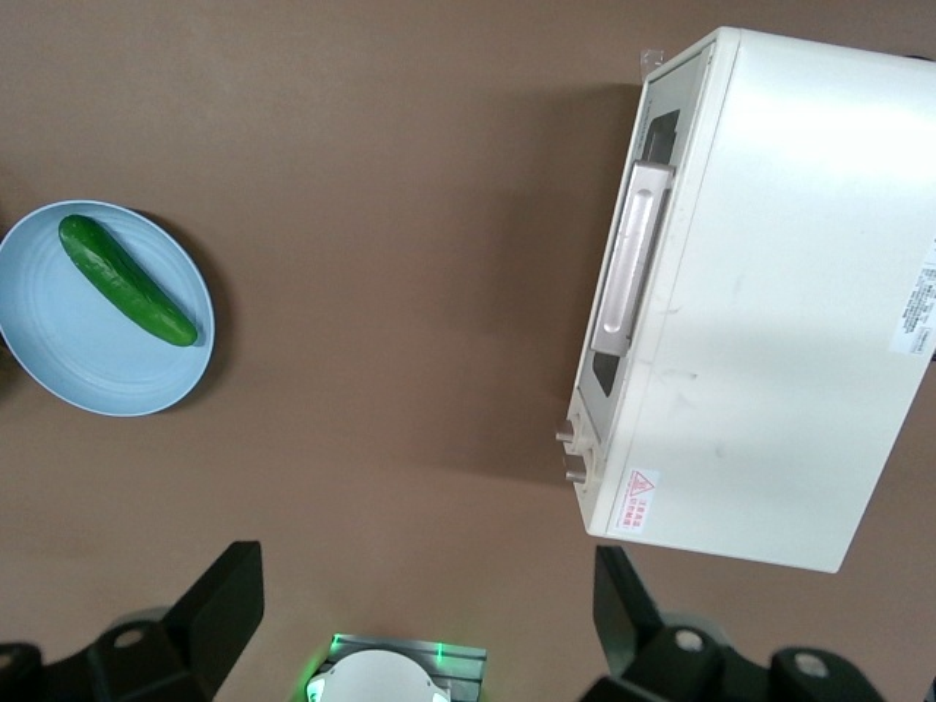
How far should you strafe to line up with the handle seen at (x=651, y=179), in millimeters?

right: 125 millimeters

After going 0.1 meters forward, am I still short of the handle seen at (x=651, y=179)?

yes

